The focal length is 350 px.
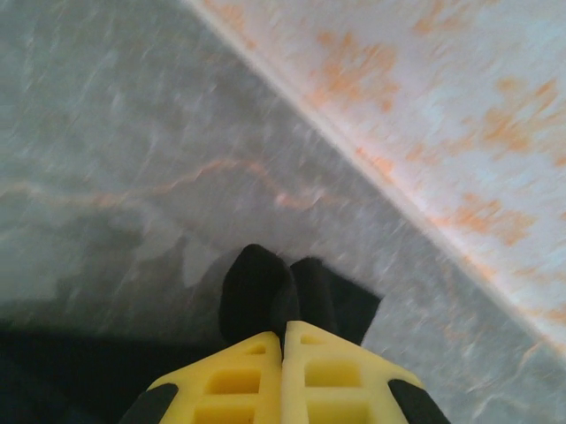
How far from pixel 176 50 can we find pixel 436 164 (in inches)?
6.71

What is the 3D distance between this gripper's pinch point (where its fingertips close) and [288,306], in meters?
0.011

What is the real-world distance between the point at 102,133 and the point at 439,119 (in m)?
0.178

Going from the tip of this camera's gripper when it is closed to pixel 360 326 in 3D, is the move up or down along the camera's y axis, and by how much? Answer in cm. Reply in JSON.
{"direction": "down", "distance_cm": 4.1}

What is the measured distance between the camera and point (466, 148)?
19.7 cm

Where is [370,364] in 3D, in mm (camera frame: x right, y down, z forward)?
(18, 30, 69)

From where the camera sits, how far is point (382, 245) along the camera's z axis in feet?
0.802

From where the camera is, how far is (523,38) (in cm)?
13.5

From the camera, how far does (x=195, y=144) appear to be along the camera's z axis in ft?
0.629

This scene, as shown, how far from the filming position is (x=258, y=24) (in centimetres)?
20.0

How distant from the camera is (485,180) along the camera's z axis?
0.210m

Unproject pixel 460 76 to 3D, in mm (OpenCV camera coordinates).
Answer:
(86, -64, 162)

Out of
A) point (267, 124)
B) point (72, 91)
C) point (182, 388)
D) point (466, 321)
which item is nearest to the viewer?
point (182, 388)

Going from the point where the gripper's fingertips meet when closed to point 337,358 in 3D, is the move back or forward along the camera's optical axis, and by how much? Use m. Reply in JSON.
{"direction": "back", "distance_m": 0.021}

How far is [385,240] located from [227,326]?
125 millimetres

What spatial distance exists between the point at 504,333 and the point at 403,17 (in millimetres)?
279

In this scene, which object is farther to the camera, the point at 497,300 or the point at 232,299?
the point at 497,300

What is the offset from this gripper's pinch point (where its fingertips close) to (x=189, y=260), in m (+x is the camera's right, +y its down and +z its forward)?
(-0.049, -0.009, 0.094)

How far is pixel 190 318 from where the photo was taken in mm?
186

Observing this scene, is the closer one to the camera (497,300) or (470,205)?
(470,205)

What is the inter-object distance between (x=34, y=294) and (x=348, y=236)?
0.578 feet

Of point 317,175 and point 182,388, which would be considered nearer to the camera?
point 182,388

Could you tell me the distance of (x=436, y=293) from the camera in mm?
266

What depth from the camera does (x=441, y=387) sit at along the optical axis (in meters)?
0.264

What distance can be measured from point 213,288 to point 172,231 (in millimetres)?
39

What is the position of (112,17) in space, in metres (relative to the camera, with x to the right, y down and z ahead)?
(-0.085, -0.100, 0.177)

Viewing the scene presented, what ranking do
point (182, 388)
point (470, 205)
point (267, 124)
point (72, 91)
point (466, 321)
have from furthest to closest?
point (466, 321), point (470, 205), point (267, 124), point (72, 91), point (182, 388)
